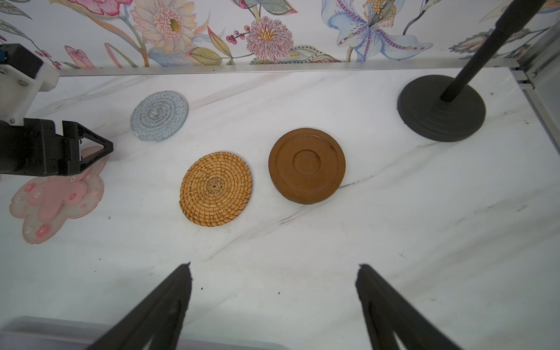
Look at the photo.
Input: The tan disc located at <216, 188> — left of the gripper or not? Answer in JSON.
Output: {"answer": true}
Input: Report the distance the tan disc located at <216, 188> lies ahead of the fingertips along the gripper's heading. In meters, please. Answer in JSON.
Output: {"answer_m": 0.18}
